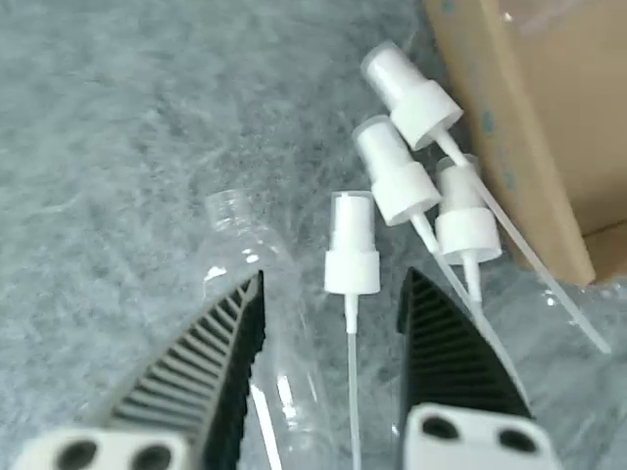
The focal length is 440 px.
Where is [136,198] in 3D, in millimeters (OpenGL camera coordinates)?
(-76, 18, -192)

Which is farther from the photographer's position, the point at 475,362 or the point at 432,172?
the point at 432,172

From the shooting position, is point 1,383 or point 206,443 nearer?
point 206,443

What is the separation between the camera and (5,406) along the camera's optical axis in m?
0.202

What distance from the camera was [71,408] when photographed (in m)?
0.200

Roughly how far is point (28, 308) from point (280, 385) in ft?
0.383

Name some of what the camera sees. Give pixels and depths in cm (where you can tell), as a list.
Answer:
- cardboard box (529, 117): 13.5 cm
- uncapped clear bottle (246, 246)

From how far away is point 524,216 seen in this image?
162 mm

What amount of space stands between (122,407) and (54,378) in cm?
14.3

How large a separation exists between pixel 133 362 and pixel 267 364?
0.195 ft

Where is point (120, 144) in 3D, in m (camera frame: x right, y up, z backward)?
(-0.083, 0.041, -0.192)

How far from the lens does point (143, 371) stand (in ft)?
0.307

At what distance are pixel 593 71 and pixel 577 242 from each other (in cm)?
8.9

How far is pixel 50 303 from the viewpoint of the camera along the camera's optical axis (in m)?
0.196

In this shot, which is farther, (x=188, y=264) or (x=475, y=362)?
(x=188, y=264)

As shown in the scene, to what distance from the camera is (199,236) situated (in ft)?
0.624

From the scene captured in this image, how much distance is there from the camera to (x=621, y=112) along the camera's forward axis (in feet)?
0.596

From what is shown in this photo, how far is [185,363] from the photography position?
9.6 cm
